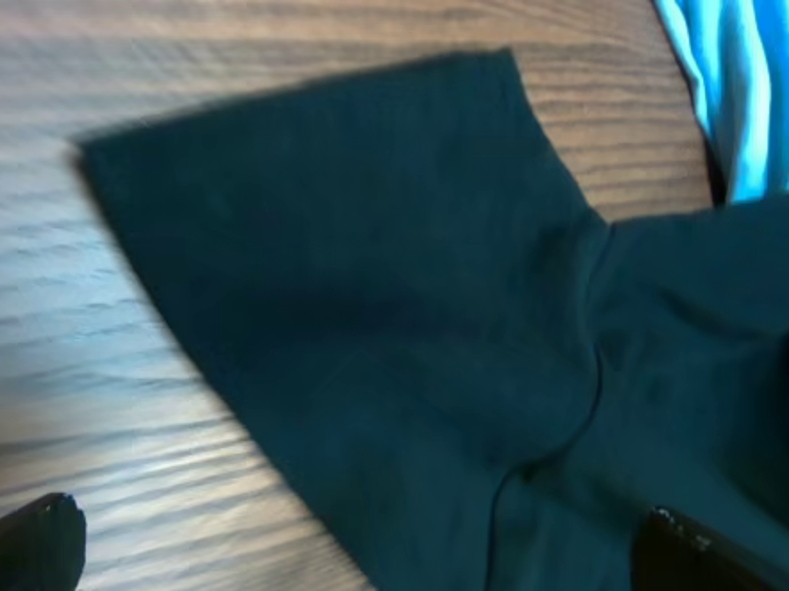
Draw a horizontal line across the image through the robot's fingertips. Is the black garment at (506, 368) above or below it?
above
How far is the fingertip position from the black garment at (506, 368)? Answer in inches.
roughly 4.7 in
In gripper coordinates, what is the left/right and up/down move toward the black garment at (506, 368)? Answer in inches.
2.0 in right; 1.2 in down
